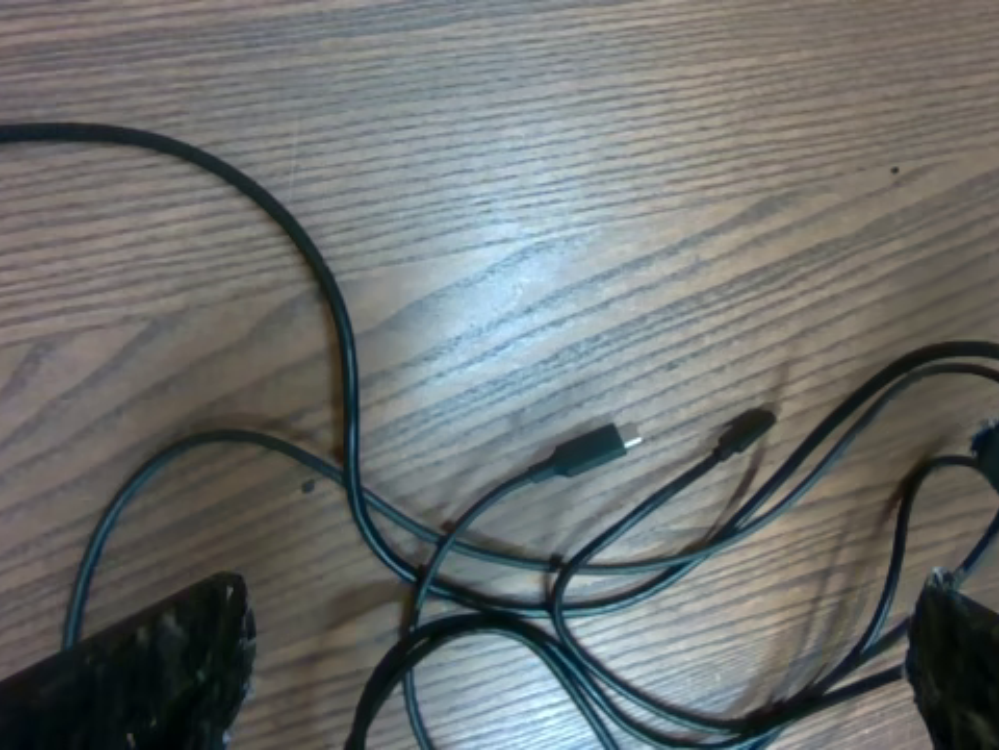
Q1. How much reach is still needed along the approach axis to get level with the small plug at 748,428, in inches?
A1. 6.6

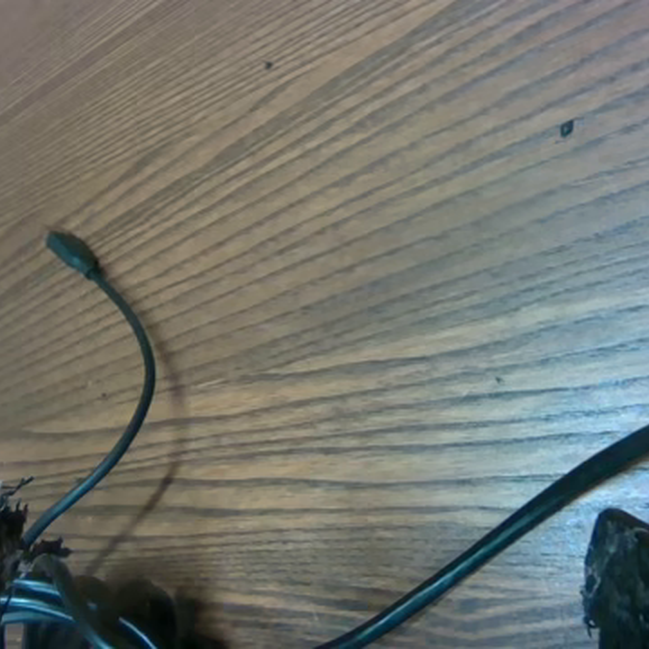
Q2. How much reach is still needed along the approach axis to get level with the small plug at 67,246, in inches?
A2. 7.5

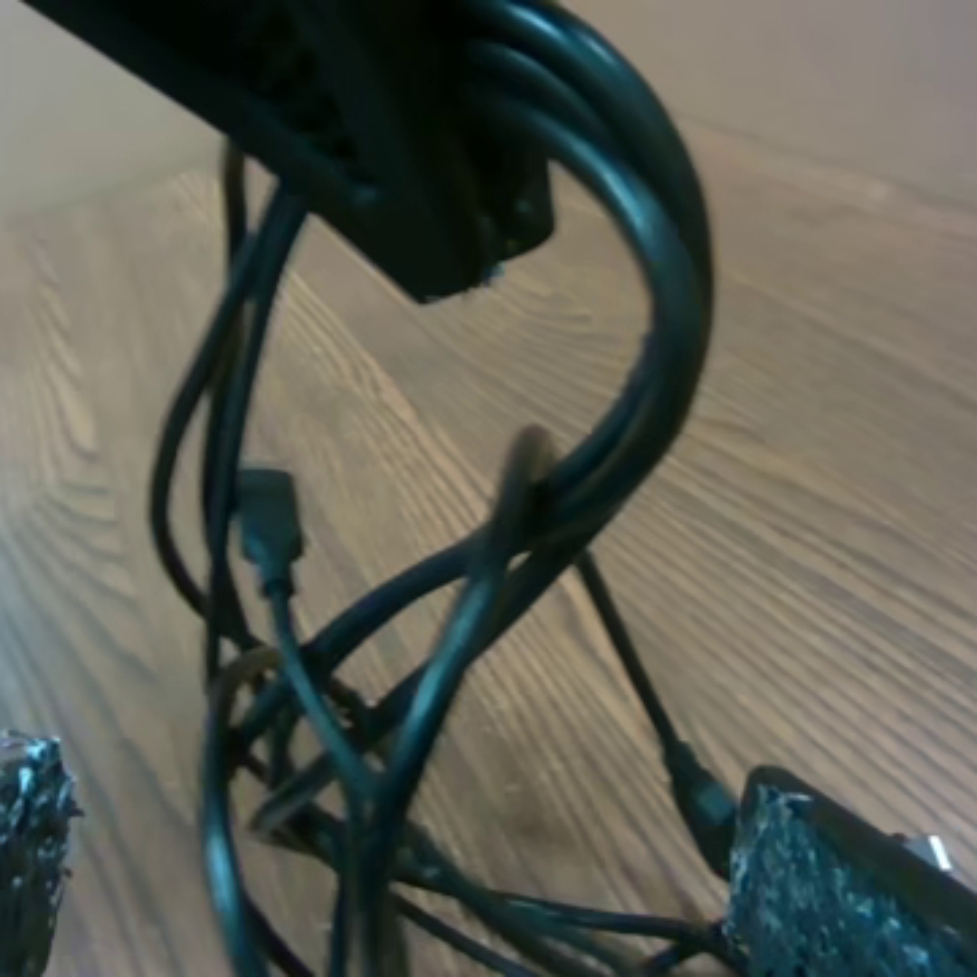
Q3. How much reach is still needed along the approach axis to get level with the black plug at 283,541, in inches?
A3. 3.0

